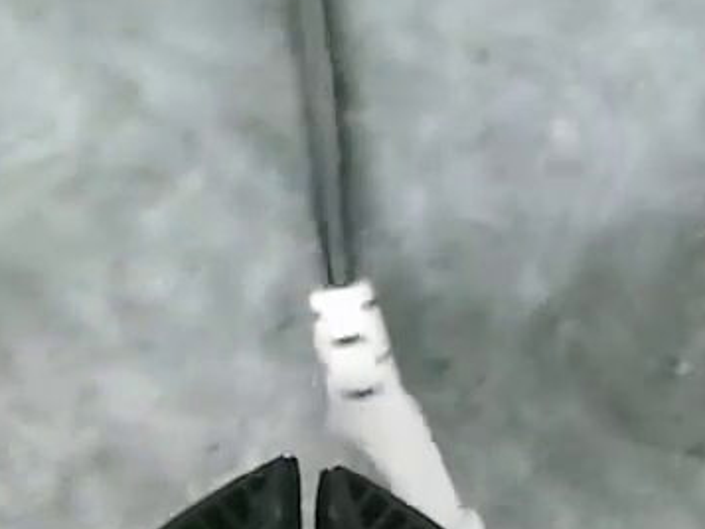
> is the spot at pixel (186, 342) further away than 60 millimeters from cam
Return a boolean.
True
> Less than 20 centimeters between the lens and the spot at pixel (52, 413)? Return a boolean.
True
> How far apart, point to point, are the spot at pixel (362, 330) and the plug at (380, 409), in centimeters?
1.2 centimeters
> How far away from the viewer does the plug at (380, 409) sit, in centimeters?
12.9 centimeters
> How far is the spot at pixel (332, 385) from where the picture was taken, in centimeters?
12.9 centimeters
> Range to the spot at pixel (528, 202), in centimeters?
12.2 centimeters
